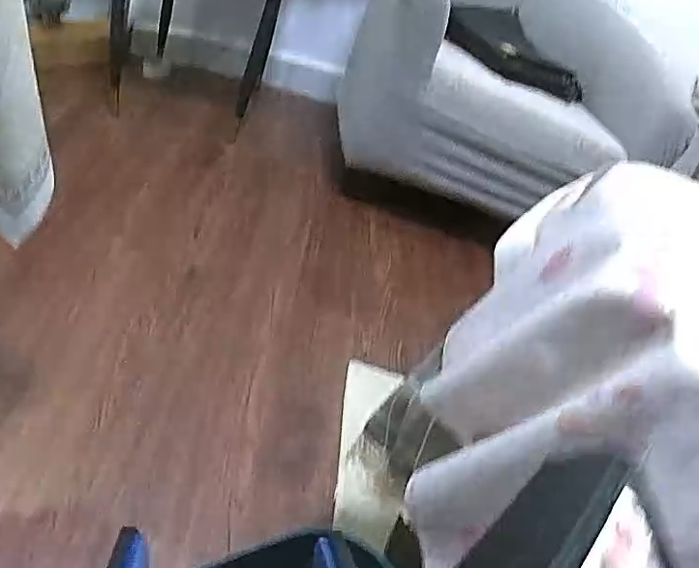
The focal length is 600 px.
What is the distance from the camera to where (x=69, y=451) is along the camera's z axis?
0.634 m

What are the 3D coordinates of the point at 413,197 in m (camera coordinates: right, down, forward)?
(0.157, -0.208, 1.419)

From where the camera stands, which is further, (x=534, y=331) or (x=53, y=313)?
(x=53, y=313)

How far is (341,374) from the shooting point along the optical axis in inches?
34.92

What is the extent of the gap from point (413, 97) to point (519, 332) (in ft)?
2.819

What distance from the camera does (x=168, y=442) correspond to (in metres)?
0.696

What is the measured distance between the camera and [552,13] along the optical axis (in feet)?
4.603

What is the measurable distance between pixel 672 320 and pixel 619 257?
5.7cm

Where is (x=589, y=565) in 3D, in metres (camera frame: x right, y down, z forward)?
(0.063, 0.066, 0.128)

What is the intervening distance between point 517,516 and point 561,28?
5.052 feet

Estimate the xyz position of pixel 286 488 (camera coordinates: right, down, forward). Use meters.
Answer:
(-0.075, 0.252, 0.703)

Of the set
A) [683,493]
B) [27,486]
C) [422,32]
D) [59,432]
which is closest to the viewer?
[683,493]

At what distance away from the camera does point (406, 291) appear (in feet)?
3.648

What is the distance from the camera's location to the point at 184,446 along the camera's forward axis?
0.699 metres

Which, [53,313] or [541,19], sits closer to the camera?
[53,313]

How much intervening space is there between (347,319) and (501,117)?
0.521 meters

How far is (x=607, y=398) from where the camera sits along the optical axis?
0.874ft

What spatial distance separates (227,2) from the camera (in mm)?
1586

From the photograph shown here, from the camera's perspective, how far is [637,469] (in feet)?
0.563

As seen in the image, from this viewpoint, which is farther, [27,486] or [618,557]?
[27,486]

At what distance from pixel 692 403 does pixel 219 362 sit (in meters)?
0.686

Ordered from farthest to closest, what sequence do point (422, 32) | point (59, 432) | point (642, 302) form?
point (422, 32), point (59, 432), point (642, 302)

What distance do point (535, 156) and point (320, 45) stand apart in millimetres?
792
